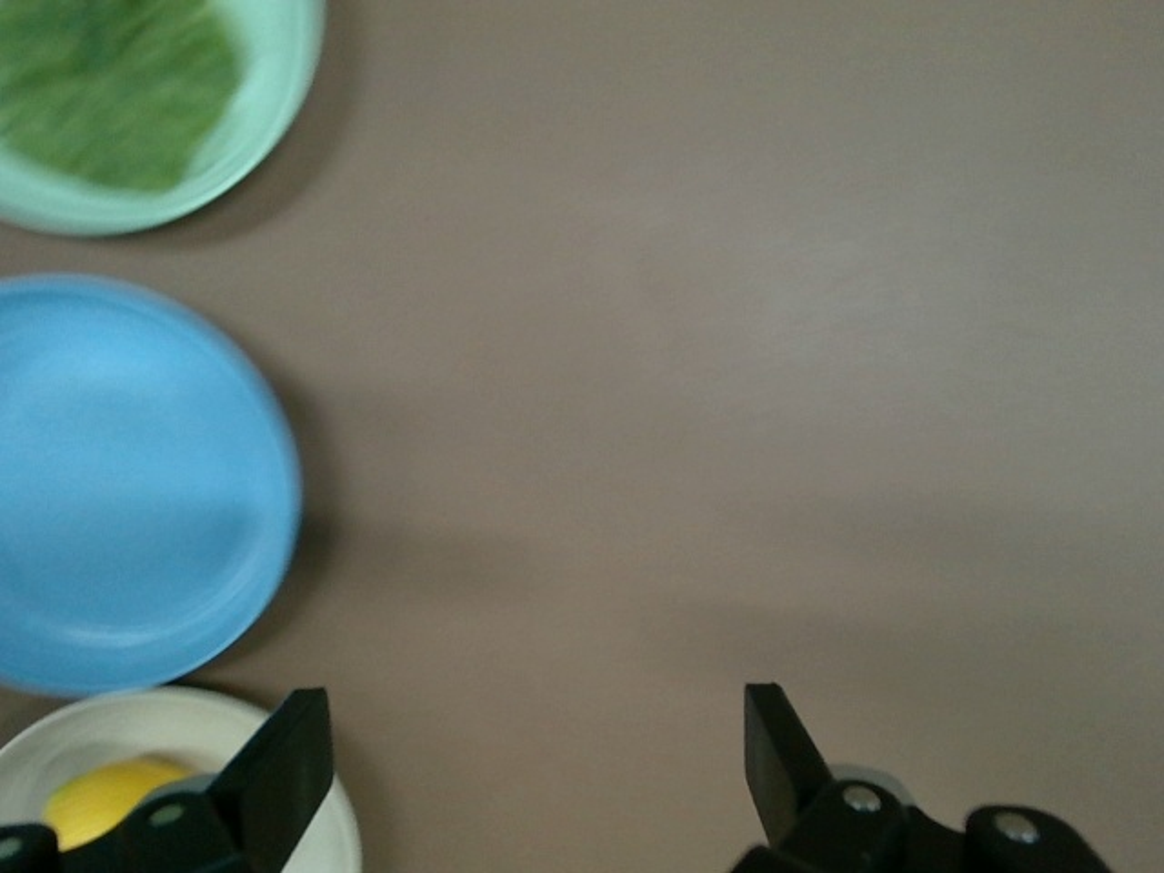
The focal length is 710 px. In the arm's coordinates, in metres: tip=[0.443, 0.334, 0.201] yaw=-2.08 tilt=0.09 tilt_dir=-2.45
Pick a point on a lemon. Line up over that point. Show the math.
Lemon: pixel (86, 808)
Going straight down, the gripper lands at: (530, 498)
Gap right in the image ≈ -0.216 m
Gap up in the image ≈ -0.137 m
Image right, in the arm's axes = (cos(yaw), sin(yaw)) = (cos(-2.08), sin(-2.08)) = (-0.487, -0.873)
Image up, in the arm's axes = (-sin(yaw), cos(yaw)) = (0.873, -0.487)
Move = gap right × image right + gap up × image up = -0.216 × (-0.487, -0.873) + (-0.137) × (0.873, -0.487) = (-0.014, 0.255) m
New position = tip + move = (0.443, 0.334) + (-0.014, 0.255) = (0.429, 0.589) m
Distance to move = √((-0.014)² + 0.255²) = 0.255 m
Lined up already (within 0.02 m)? 0.255 ≥ 0.02, so no
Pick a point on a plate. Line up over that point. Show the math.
Plate: pixel (151, 468)
Going straight down, the gripper lands at: (530, 498)
Gap right in the image ≈ -0.185 m
Gap up in the image ≈ 0.022 m
Image right, in the arm's axes = (cos(yaw), sin(yaw)) = (cos(-2.08), sin(-2.08)) = (-0.487, -0.873)
Image up, in the arm's axes = (-sin(yaw), cos(yaw)) = (0.873, -0.487)
Move = gap right × image right + gap up × image up = -0.185 × (-0.487, -0.873) + 0.022 × (0.873, -0.487) = (0.109, 0.151) m
New position = tip + move = (0.443, 0.334) + (0.109, 0.151) = (0.552, 0.485) m
Distance to move = √(0.109² + 0.151²) = 0.186 m
Lined up already (within 0.02 m)? 0.186 ≥ 0.02, so no
